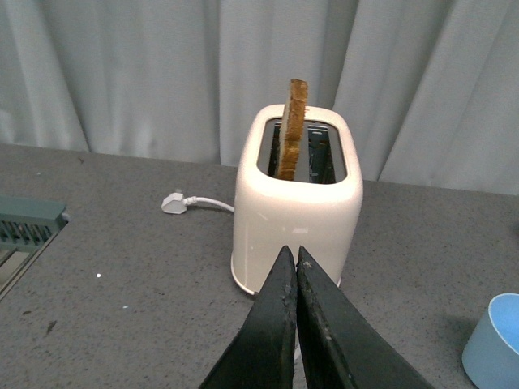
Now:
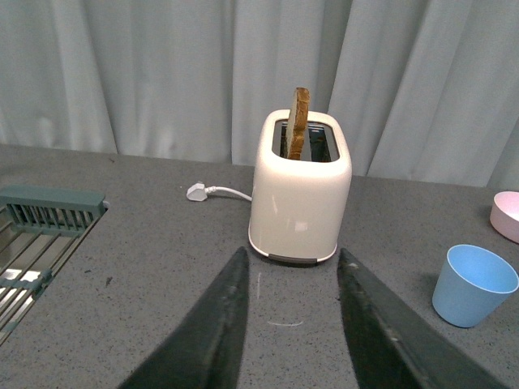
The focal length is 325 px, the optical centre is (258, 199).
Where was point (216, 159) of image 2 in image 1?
[203, 158]
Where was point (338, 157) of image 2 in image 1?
[345, 174]
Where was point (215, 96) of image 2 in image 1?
[198, 85]
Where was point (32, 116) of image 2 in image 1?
out of view
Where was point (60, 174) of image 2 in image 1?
[18, 178]
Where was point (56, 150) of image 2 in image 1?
[18, 147]
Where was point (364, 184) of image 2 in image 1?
[375, 191]
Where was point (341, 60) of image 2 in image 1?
[352, 42]
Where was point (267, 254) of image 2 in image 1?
[252, 292]
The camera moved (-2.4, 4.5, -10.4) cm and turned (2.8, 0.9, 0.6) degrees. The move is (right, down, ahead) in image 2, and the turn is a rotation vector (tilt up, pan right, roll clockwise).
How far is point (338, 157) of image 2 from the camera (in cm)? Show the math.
Match in image 1: (345, 174)
Lens distortion: small
Corrected for the turn = (345, 174) rotated by (-2.8, -0.9, -0.6) degrees = (339, 189)
Shift in y = 189 - 157 = 32 px
Pixels from centre = 189 - 199 = -10 px
Depth = (focal length × move down - pixels from centre × move ahead) / shift = (325 × 4.5 - (-10) × (-10.4)) / 32 = (1462.5 - 104) / 32 = 1358.5 / 32 = 42.5 cm
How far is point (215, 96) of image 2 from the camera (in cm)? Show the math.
Match in image 1: (198, 85)
Lens distortion: small
Corrected for the turn = (198, 85) rotated by (-2.8, -0.9, -0.6) degrees = (193, 103)
Shift in x = 193 - 215 = -22 px
Pixels from centre = 193 - 258 = -65 px
Depth = (focal length × move right - pixels from centre × move ahead) / shift = (325 × (-2.4) - (-65) × (-10.4)) / (-22) = (-780 - 676) / (-22) = -1456 / (-22) = 66.2 cm
